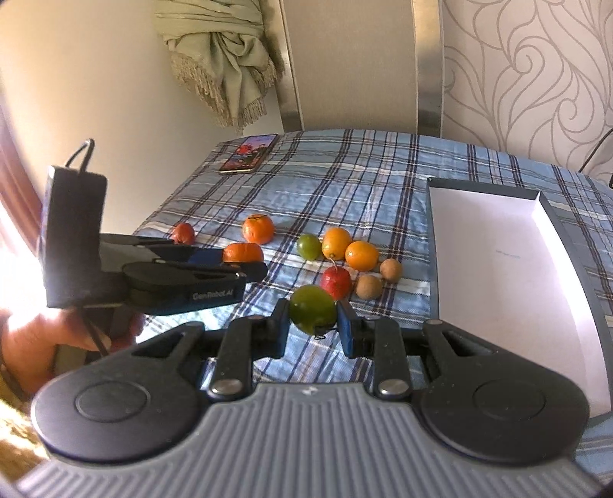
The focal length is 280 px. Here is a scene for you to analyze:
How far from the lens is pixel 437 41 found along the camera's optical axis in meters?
0.414

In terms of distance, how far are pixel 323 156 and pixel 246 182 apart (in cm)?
14.8

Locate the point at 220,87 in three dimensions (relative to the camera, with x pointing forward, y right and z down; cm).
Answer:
(54.6, -19.7, -32.6)

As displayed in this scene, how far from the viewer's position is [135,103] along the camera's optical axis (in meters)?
0.475

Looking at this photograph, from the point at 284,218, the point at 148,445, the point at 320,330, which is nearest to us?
the point at 148,445

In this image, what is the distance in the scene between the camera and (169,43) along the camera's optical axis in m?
0.463

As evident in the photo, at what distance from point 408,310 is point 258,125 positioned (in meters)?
0.653

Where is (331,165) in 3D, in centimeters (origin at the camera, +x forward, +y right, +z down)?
(48.1, 3.6, -12.1)

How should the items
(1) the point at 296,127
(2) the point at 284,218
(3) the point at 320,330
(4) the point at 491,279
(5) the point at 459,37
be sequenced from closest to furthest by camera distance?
(3) the point at 320,330 < (4) the point at 491,279 < (2) the point at 284,218 < (5) the point at 459,37 < (1) the point at 296,127

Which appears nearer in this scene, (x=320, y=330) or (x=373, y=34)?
(x=320, y=330)

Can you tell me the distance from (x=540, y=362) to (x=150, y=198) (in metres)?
0.736

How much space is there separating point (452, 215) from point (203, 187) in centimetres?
41.2

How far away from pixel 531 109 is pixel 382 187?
438 mm

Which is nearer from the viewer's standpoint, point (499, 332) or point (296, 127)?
point (499, 332)

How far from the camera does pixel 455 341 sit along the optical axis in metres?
0.075

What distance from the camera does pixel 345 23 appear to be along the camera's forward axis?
1.551 feet

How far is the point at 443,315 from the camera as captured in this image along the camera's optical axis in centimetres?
23.2

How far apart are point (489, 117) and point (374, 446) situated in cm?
68.5

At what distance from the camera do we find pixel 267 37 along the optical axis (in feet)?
1.785

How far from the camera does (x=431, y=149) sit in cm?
45.7

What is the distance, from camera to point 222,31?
0.472 meters

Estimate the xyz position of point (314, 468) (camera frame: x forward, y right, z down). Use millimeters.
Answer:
(35, 1, 38)

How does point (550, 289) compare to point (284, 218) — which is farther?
point (284, 218)
